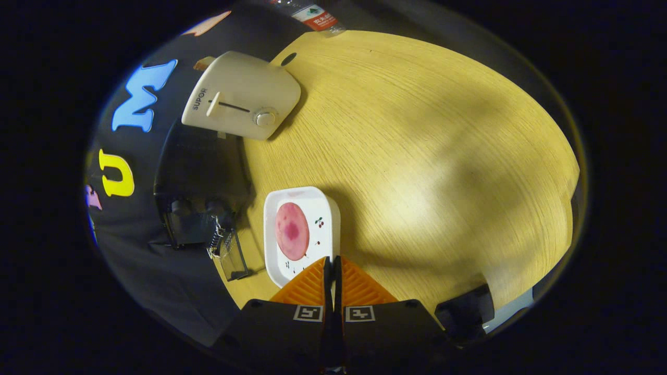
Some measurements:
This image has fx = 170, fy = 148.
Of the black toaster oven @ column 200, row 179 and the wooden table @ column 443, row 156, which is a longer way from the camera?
black toaster oven
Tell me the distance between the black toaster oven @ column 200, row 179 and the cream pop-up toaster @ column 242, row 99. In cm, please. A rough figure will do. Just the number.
16
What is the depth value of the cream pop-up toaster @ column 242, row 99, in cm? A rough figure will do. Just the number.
17
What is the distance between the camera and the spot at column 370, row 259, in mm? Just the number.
141
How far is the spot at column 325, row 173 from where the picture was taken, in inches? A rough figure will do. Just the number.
7
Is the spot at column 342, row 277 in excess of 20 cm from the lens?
nope
